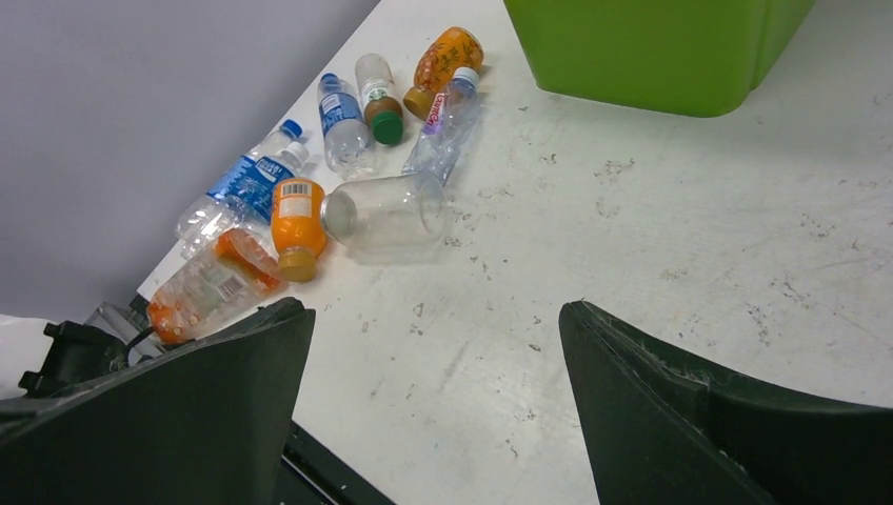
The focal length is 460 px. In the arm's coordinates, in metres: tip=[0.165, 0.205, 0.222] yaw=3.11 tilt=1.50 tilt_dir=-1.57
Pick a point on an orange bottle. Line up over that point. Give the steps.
Orange bottle: pixel (296, 226)
Spot straight below the gripper: (571, 449)
Offset right in the picture ~ -0.253 m
Offset up in the picture ~ 0.247 m
Picture right, in the arm's axes = (cos(yaw), sin(yaw)) = (cos(3.11), sin(3.11)) = (-1.000, 0.032)
Picture up, in the arm's axes = (-sin(yaw), cos(yaw)) = (-0.032, -1.000)
Move = offset right * picture right + offset up * picture up = -0.253 * (-1.000, 0.032) + 0.247 * (-0.032, -1.000) = (0.245, -0.255) m
New position = tip + move = (0.165, 0.205) + (0.245, -0.255) = (0.410, -0.050) m
Distance to move = sqrt(0.245**2 + (-0.255)**2) = 0.354 m
Lined up before moving (within 0.02 m)? 0.354 >= 0.02, so no
